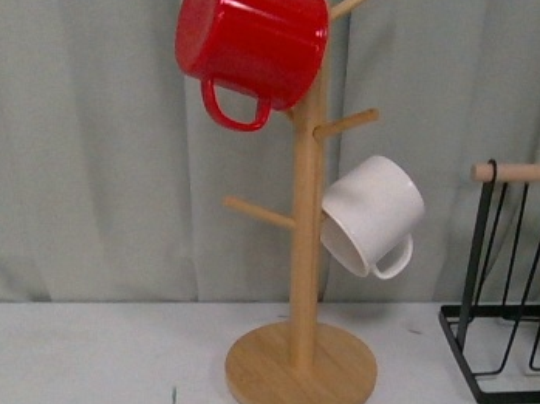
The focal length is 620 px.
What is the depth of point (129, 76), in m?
0.469
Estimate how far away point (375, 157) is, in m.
0.467
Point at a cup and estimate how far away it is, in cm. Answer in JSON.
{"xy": [373, 206], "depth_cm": 44.2}
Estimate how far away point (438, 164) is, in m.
0.519
